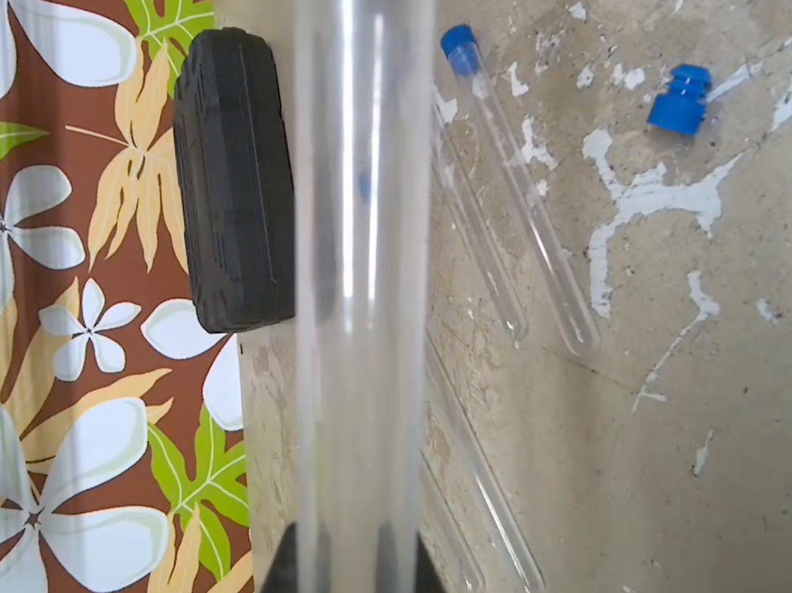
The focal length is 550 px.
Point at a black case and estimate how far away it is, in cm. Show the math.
Location: (231, 133)
Opposite edges: (218, 30), (251, 327)
Apparent size = √((251 - 218)² + (327 - 30)²) = 299 px
Physical size ≈ 24.0 cm
Distance from the camera = focal length × physical size / apparent size = 550 × 24.0 / 299 = 44.1 cm
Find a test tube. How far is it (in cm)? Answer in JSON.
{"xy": [479, 103], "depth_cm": 28.1}
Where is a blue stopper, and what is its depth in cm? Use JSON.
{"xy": [679, 109], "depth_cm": 18.5}
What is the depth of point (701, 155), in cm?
19.1
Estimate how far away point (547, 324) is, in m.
0.252
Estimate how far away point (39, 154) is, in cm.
56.7
